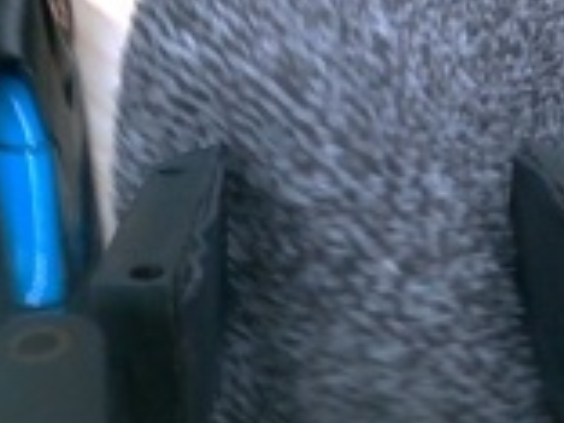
distance from camera to the point at [544, 312]?
Approx. 9.1 cm.
Report the depth value at the cloth located at [403, 56].
Approx. 11.3 cm.
For this image, determine the depth of the point at [511, 334].
Approx. 9.6 cm.
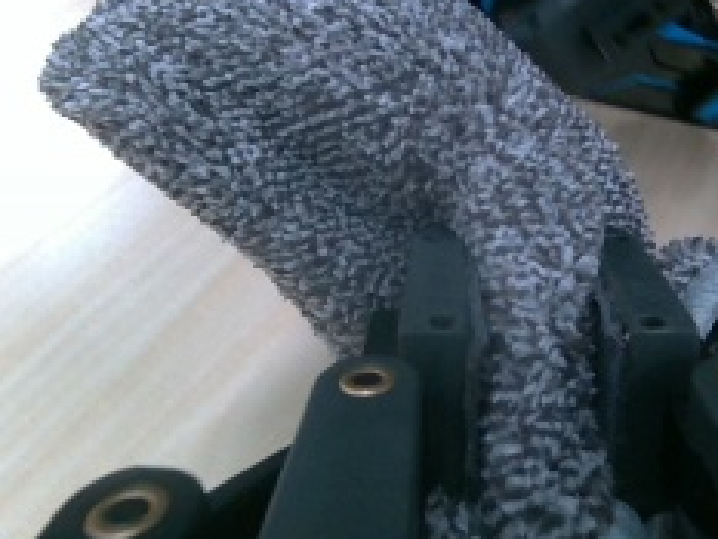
distance from camera to the point at [97, 355]?
Approx. 20.2 cm.
Report the depth value at the cloth located at [331, 97].
Approx. 9.8 cm.
For this image, determine the depth of the point at [645, 506].
Approx. 7.5 cm.
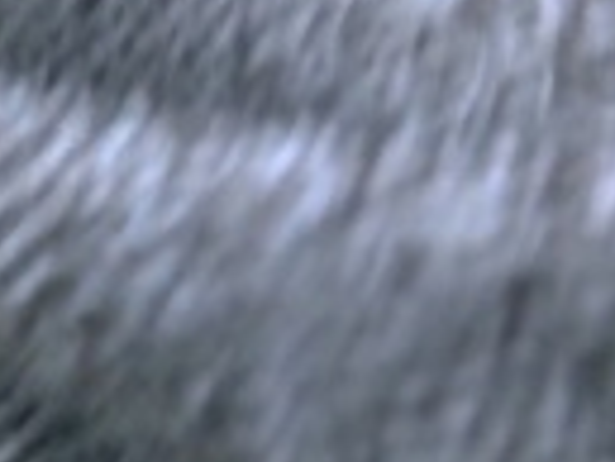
distance from camera to the point at [7, 226]?
Approx. 6.4 cm.
Report the depth value at the point at [355, 307].
Approx. 6.1 cm.
For this image, determine the depth of the point at [7, 431].
Approx. 6.6 cm.
